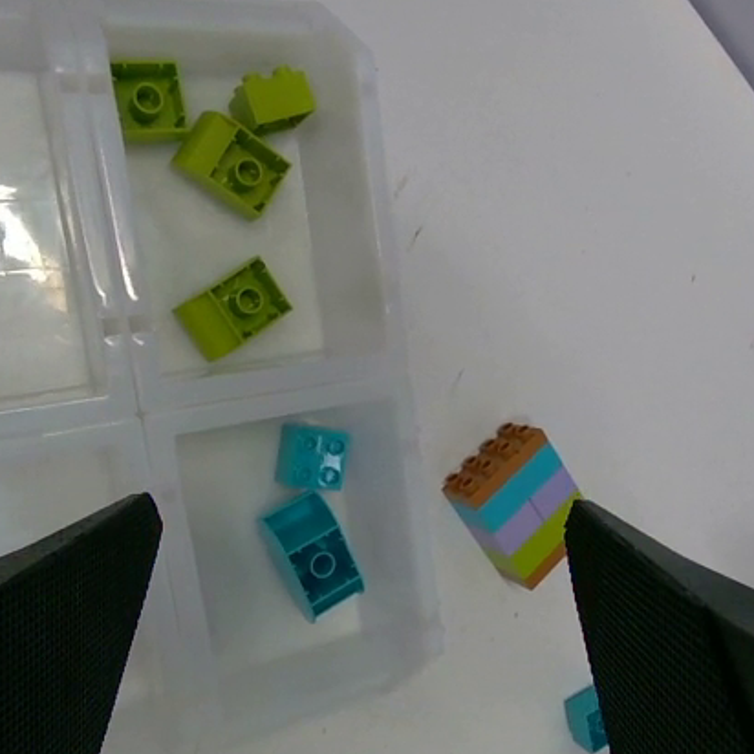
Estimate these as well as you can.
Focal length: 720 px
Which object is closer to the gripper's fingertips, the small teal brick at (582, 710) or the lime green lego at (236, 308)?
the lime green lego
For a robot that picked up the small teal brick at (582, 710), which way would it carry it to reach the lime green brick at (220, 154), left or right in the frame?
left
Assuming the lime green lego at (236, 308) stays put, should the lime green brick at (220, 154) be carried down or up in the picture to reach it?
down
